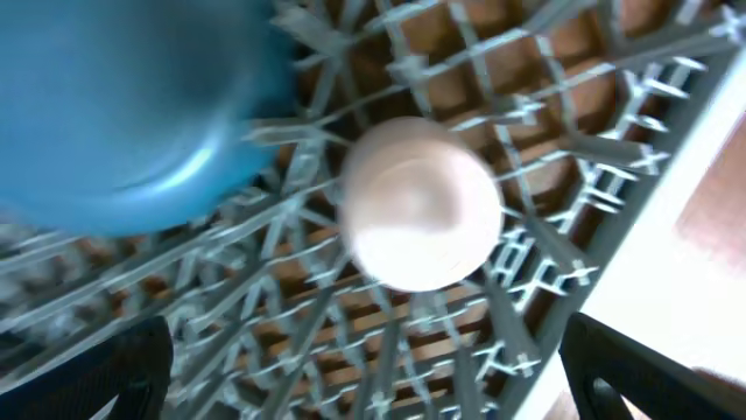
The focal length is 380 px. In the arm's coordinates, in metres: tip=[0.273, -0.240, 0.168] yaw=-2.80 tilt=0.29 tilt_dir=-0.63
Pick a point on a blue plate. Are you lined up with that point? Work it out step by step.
Blue plate: at (128, 105)
Going straight down, the gripper lands at: (390, 277)
Error right in the picture ≈ -0.122 m
Error up in the picture ≈ 0.065 m
Picture right, in the arm's axes = (cos(yaw), sin(yaw)) = (cos(-2.80), sin(-2.80)) = (-0.942, -0.335)
Picture up, in the arm's axes = (-sin(yaw), cos(yaw)) = (0.335, -0.942)
Move = error right * picture right + error up * picture up = -0.122 * (-0.942, -0.335) + 0.065 * (0.335, -0.942) = (0.137, -0.020) m
New position = tip + move = (0.273, -0.240) + (0.137, -0.020) = (0.410, -0.260) m
Length of the move = sqrt(0.137^2 + (-0.020)^2) = 0.138 m
Lined up (within 0.02 m)? 0.138 >= 0.02, so no
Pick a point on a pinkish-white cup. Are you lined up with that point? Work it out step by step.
Pinkish-white cup: at (421, 204)
Going straight down, the gripper lands at: (390, 277)
Error right in the picture ≈ 0.010 m
Error up in the picture ≈ 0.028 m
Picture right, in the arm's axes = (cos(yaw), sin(yaw)) = (cos(-2.80), sin(-2.80)) = (-0.942, -0.335)
Picture up, in the arm's axes = (-sin(yaw), cos(yaw)) = (0.335, -0.942)
Move = error right * picture right + error up * picture up = 0.010 * (-0.942, -0.335) + 0.028 * (0.335, -0.942) = (0.000, -0.030) m
New position = tip + move = (0.273, -0.240) + (0.000, -0.030) = (0.273, -0.270) m
Length of the move = sqrt(0.000^2 + (-0.030)^2) = 0.030 m
Lined up (within 0.02 m)? 0.030 >= 0.02, so no
